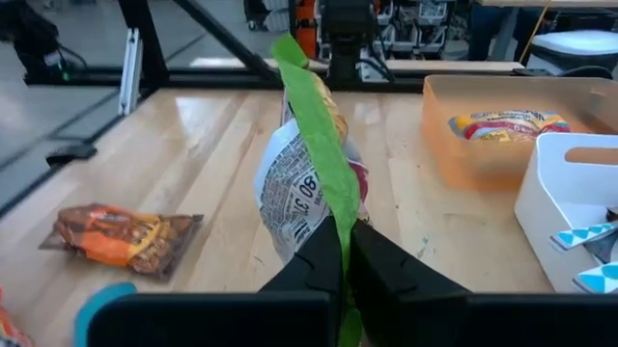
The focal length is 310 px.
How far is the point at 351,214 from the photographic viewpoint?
9.2cm

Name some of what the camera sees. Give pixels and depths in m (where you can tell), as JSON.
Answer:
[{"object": "white bin", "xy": [570, 194], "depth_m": 0.318}, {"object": "orange bin", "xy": [492, 136]}]

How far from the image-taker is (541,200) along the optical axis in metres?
0.268

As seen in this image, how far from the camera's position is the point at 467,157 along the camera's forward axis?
1.073ft

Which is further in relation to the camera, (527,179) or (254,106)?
(254,106)

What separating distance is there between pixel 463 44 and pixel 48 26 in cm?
260.0

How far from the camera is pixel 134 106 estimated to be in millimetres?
540

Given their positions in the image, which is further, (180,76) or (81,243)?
(180,76)

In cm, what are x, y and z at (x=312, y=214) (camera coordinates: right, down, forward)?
(0.0, 1.3, 10.5)

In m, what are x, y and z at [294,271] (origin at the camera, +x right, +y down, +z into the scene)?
(-0.003, 0.021, 0.066)

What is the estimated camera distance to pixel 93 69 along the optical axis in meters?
0.642

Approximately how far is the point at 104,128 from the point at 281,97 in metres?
0.289

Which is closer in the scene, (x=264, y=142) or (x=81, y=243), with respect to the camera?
(x=81, y=243)

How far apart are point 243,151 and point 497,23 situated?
7.814 ft

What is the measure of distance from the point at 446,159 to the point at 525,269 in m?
0.135

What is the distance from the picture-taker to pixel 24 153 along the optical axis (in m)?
1.947

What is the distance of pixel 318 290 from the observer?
0.059 m

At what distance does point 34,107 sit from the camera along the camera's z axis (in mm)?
2493
